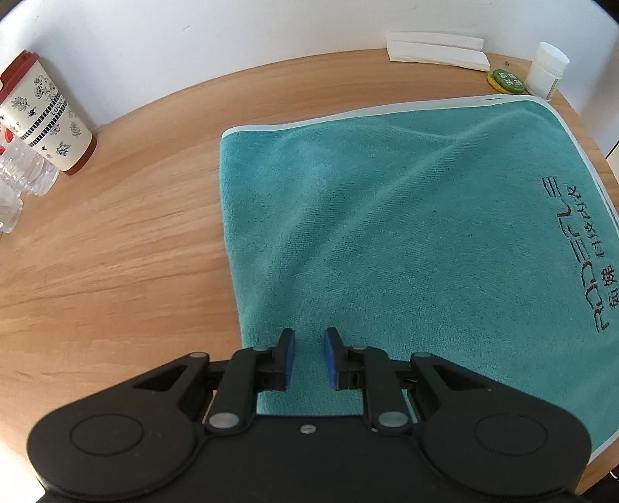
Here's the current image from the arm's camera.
### How far from the camera would you say the teal towel @ (387, 232) is?
About 194 mm

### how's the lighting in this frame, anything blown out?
It's bright overall, with a blown-out patch at the bottom left corner.

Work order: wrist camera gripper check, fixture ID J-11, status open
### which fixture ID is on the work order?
The fixture ID is J-11.

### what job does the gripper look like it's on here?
It looks like it's about to handle or fold the towel laid out on the table.

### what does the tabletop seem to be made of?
It looks like wood, or a wood-grain finish.

